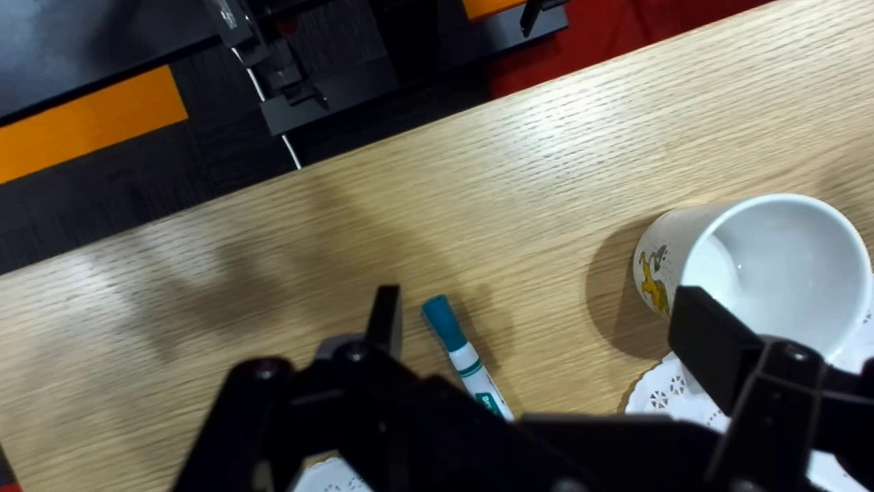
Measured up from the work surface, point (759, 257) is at 30 mm.
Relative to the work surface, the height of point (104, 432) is 0 mm.
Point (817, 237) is 74 mm above the work surface.
